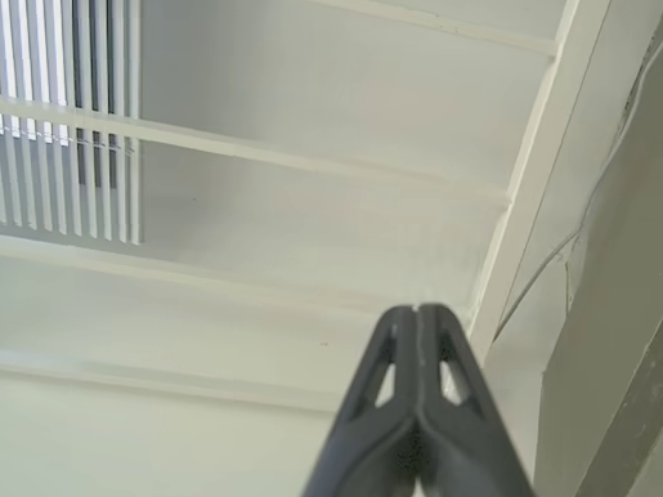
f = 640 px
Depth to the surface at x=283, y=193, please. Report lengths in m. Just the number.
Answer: 1.088
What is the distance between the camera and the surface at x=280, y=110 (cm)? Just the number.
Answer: 103.9
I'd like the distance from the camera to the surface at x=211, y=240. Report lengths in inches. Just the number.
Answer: 44.2
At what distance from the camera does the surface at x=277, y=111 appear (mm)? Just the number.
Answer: 1040
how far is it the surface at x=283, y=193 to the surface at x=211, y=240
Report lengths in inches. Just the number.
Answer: 6.0
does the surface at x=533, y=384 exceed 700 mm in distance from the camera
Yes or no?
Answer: Yes
